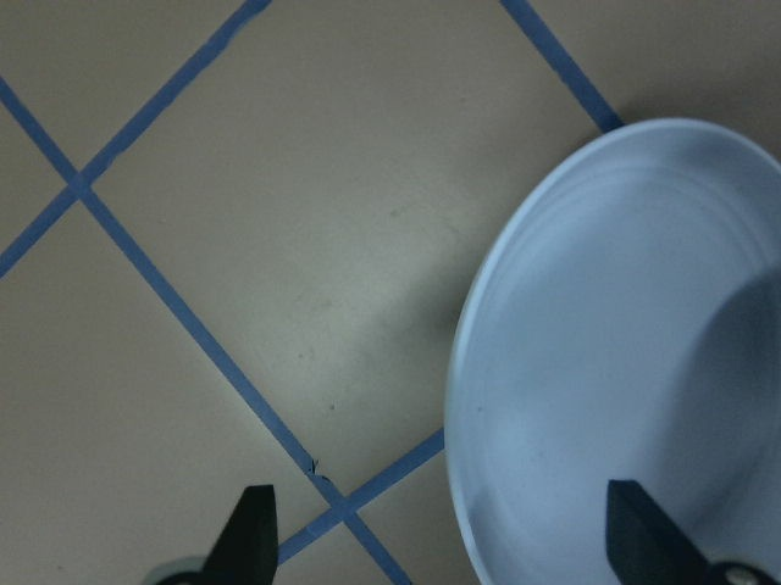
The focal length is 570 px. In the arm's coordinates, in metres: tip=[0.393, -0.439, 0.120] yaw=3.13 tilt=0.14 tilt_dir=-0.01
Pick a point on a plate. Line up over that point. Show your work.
Plate: at (616, 354)
Where the gripper would land: (457, 376)
Error right in the image ≈ 0.076 m
Error up in the image ≈ 0.014 m
Image right, in the arm's axes = (cos(yaw), sin(yaw)) = (cos(3.13), sin(3.13)) = (-1.000, 0.012)
Image up, in the arm's axes = (-sin(yaw), cos(yaw)) = (-0.012, -1.000)
Move = error right × image right + error up × image up = 0.076 × (-1.000, 0.012) + 0.014 × (-0.012, -1.000) = (-0.076, -0.013) m
Target = tip + move = (0.393, -0.439) + (-0.076, -0.013) = (0.317, -0.452) m
Distance to move = √((-0.076)² + (-0.013)²) = 0.077 m
Lined up to begin with (within 0.02 m)? 0.077 ≥ 0.02, so no
